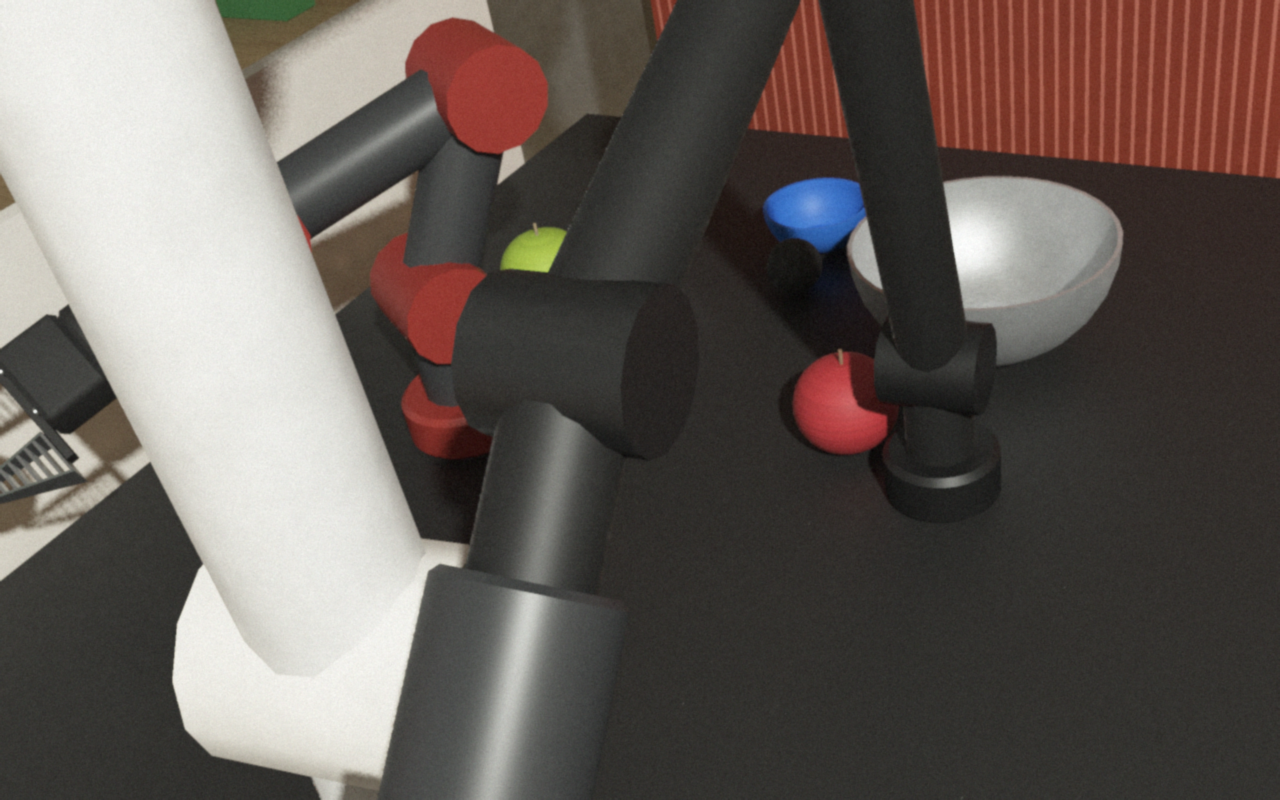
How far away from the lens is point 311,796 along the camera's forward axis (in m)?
0.767

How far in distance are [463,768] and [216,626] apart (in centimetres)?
20.8

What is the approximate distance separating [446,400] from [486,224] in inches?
5.18

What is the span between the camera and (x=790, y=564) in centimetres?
85.3

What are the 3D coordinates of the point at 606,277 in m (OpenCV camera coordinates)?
(-0.010, -0.038, 0.433)

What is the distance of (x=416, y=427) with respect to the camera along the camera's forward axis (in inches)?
39.21

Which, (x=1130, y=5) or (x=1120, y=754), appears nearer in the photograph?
(x=1120, y=754)

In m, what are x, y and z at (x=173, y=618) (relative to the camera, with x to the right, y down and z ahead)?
(-0.302, 0.141, 0.910)

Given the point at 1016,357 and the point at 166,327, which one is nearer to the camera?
the point at 166,327

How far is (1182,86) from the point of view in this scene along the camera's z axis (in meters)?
1.298

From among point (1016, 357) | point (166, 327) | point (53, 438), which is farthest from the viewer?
point (1016, 357)

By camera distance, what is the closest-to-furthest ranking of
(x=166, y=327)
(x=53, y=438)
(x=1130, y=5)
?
(x=166, y=327) < (x=53, y=438) < (x=1130, y=5)

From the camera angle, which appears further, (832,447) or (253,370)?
(832,447)

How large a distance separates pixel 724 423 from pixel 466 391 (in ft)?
1.842

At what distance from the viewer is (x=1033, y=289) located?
3.396ft

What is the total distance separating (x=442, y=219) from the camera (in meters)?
0.925

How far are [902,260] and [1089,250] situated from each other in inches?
12.62

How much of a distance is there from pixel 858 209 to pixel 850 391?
12.35 inches

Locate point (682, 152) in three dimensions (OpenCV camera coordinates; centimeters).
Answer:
(1.4, -8.1, 45.8)

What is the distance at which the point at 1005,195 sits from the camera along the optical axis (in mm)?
1044

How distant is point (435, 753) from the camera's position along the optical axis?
0.398 metres

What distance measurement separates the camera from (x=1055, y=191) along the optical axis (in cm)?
101.9

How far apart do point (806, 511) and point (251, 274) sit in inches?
20.04
